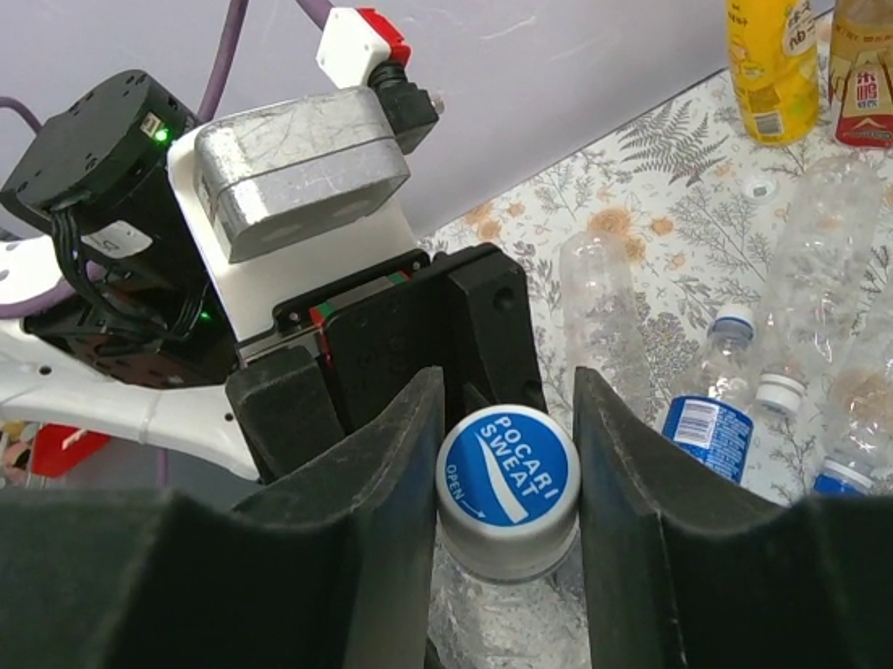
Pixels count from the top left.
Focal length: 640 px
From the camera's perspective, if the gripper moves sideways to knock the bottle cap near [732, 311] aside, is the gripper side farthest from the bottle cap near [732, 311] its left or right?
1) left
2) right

1

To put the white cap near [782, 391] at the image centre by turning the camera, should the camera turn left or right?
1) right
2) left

1

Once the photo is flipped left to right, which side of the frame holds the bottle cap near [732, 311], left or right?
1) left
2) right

1

